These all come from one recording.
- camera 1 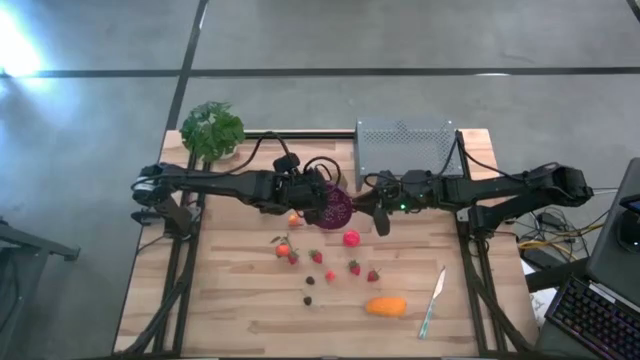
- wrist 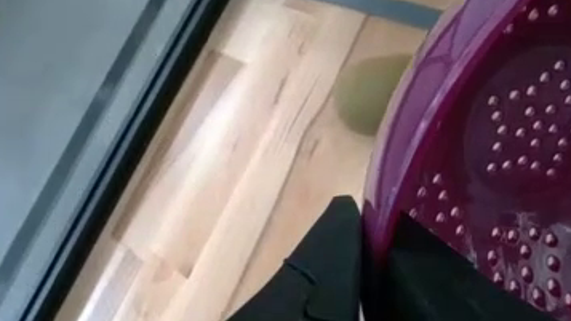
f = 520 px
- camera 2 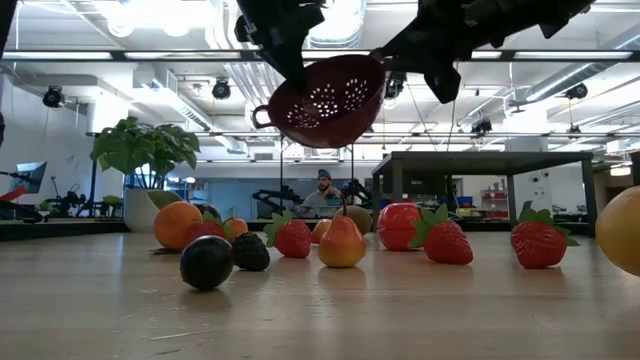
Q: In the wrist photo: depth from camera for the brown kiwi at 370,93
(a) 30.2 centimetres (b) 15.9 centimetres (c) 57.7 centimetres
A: (a) 30.2 centimetres
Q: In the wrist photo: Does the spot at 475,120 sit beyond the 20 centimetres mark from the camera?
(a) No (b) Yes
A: (a) No
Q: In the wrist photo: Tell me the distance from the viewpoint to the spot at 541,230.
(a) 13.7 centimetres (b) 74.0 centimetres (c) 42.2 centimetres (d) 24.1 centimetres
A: (a) 13.7 centimetres
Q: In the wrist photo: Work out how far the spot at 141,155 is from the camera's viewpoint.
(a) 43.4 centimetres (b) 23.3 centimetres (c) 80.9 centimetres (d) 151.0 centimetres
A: (a) 43.4 centimetres
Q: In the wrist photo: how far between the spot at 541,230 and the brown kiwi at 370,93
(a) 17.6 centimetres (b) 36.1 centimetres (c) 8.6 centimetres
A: (a) 17.6 centimetres
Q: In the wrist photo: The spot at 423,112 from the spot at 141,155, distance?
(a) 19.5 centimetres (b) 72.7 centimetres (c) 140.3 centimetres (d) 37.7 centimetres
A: (d) 37.7 centimetres
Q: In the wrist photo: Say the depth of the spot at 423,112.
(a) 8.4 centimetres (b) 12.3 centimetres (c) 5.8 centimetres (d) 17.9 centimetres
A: (a) 8.4 centimetres
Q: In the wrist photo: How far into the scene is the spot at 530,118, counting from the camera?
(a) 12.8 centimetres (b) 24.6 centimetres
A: (a) 12.8 centimetres
